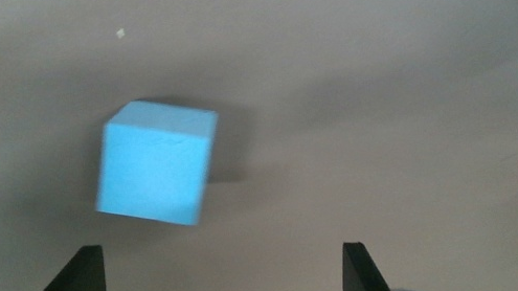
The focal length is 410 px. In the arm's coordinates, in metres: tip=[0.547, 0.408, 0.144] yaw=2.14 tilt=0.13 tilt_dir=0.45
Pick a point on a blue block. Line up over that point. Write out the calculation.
Blue block: at (156, 154)
Spot straight below the gripper: (236, 138)
Error right in the image ~ -0.042 m
Error up in the image ~ 0.015 m (as if seen from straight overhead; perspective puts the point's pixel below the landing spot)
Image right, in the arm's axes = (cos(yaw), sin(yaw)) = (cos(2.14), sin(2.14)) = (-0.539, 0.842)
Image up, in the arm's axes = (-sin(yaw), cos(yaw)) = (-0.842, -0.539)
Move = error right * image right + error up * image up = -0.042 * (-0.539, 0.842) + 0.015 * (-0.842, -0.539) = (0.010, -0.043) m
New position = tip + move = (0.547, 0.408) + (0.010, -0.043) = (0.557, 0.365) m
Distance to move = sqrt(0.010**2 + (-0.043)**2) = 0.044 m
Lined up before moving (within 0.02 m)? 0.044 >= 0.02, so no
